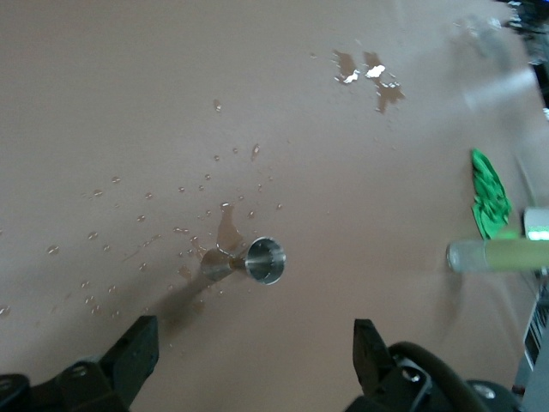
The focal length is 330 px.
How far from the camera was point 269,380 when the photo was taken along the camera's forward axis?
0.450 meters

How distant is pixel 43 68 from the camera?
0.348 meters

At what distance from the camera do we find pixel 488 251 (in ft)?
2.324

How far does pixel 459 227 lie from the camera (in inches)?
32.63

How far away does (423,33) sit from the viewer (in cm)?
88.2

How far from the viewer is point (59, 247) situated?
1.092 ft

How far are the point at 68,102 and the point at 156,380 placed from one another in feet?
1.049

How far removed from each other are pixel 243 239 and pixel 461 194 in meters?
0.675

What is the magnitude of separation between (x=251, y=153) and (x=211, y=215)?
11.6 centimetres

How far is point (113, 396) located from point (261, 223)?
1.305ft

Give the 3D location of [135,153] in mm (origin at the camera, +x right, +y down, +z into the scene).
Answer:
(-168, -67, 391)

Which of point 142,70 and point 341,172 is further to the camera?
point 341,172

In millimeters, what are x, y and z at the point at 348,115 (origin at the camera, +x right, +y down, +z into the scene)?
(138, -181, 639)

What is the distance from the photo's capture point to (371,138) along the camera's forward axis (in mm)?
673

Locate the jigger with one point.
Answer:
[260,260]

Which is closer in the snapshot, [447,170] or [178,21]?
[178,21]

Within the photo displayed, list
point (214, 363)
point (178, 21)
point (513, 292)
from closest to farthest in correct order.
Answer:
point (214, 363) → point (178, 21) → point (513, 292)

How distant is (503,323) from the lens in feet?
2.908
